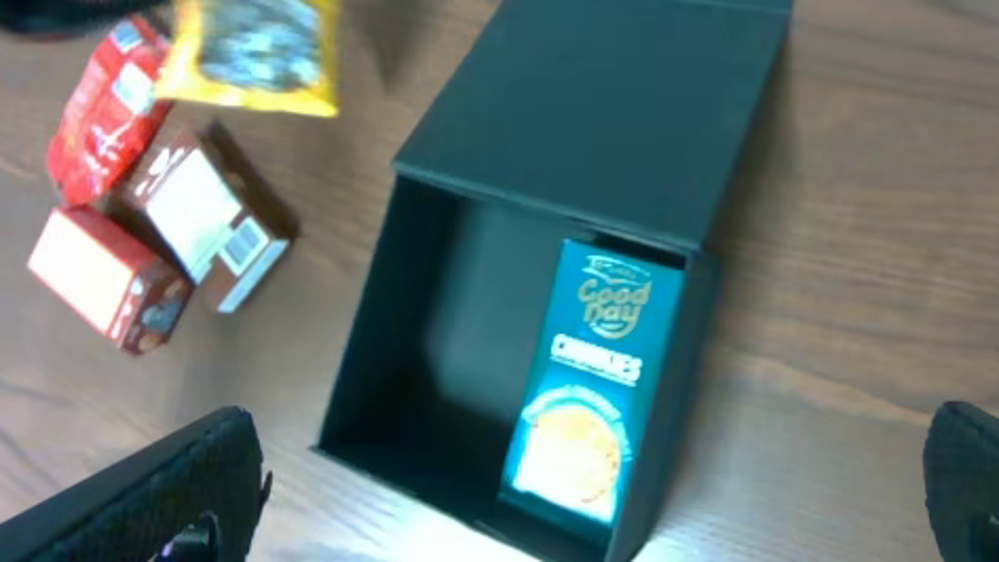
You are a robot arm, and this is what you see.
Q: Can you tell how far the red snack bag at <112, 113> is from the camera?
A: About 0.603 metres
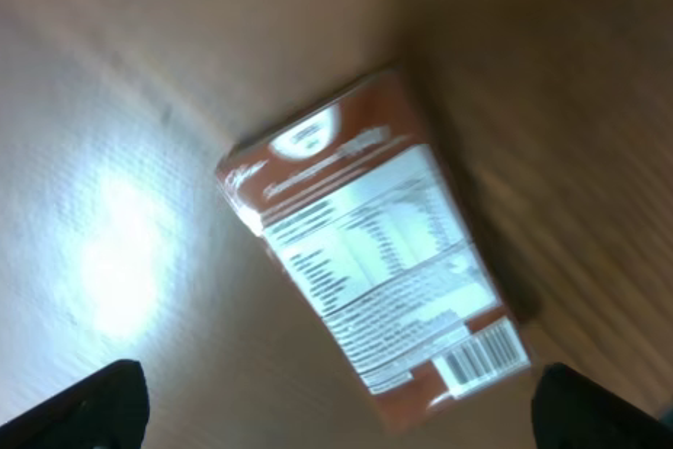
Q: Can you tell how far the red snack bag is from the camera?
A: About 0.178 metres
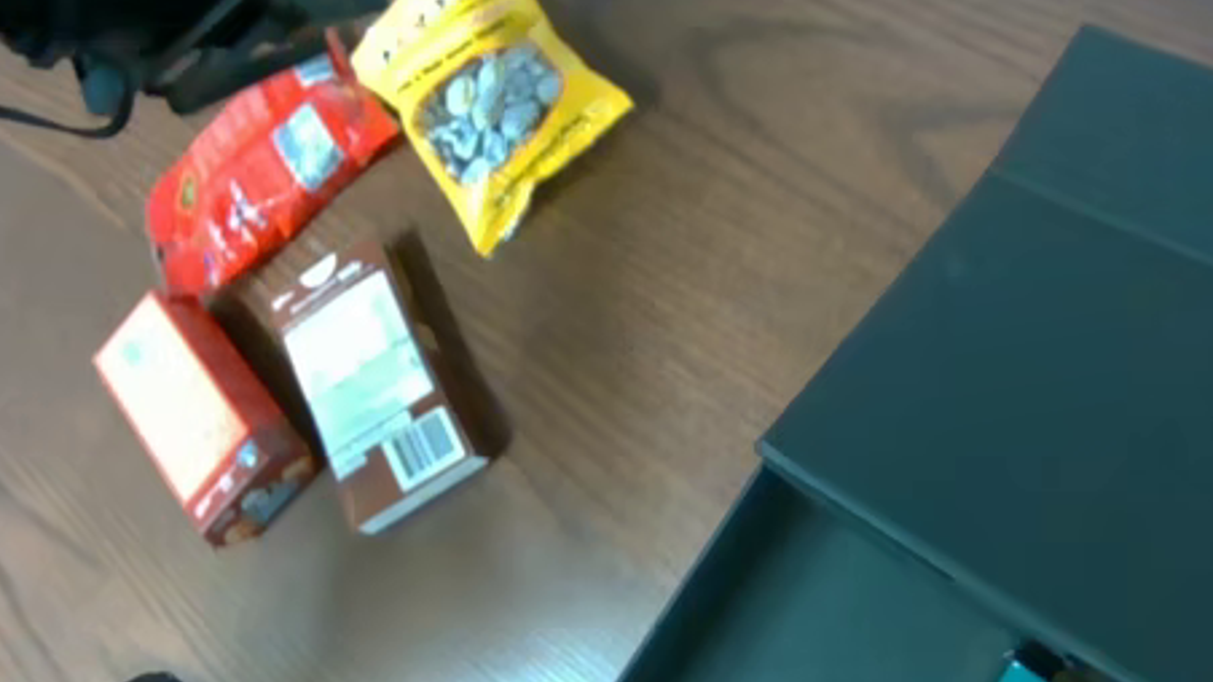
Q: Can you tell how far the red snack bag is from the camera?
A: About 0.499 metres
